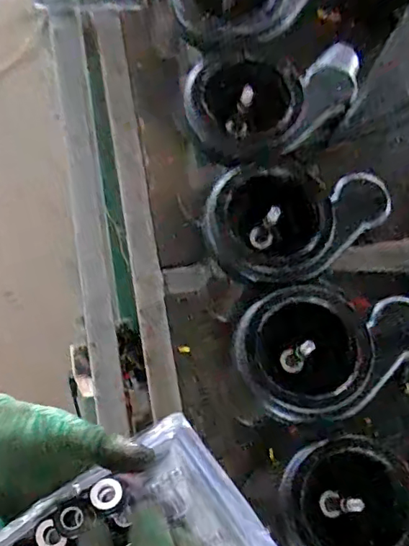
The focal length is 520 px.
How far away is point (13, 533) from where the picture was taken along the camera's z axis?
0.997 ft

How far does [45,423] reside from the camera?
30.5cm

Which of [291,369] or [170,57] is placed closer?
[291,369]

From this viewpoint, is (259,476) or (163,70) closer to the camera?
(259,476)

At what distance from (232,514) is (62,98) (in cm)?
73.6

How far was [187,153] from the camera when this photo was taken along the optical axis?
26.42 inches

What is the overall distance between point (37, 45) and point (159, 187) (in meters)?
1.43

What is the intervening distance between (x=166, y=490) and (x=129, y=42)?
65.4cm

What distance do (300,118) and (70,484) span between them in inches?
16.09

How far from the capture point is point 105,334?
631 mm

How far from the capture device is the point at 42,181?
1.37m

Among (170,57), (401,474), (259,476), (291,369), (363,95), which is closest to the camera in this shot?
(401,474)

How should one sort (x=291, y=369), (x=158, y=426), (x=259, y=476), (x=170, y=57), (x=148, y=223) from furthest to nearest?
1. (x=170, y=57)
2. (x=148, y=223)
3. (x=259, y=476)
4. (x=291, y=369)
5. (x=158, y=426)

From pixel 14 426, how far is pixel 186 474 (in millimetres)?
122

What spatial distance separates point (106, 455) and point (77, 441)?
0.85 inches

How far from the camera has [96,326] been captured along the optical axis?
633 mm

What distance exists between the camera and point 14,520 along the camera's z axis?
30.0 centimetres

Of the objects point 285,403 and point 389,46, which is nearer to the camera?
point 285,403

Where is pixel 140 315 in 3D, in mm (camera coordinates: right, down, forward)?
(-81, 55, 646)

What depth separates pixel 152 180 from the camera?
71.8 cm

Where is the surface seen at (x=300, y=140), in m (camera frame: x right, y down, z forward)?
(0.088, -0.122, 0.547)

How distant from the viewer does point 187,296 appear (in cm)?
65.9

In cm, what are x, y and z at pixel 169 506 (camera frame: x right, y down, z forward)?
(-2.4, 16.3, 34.0)
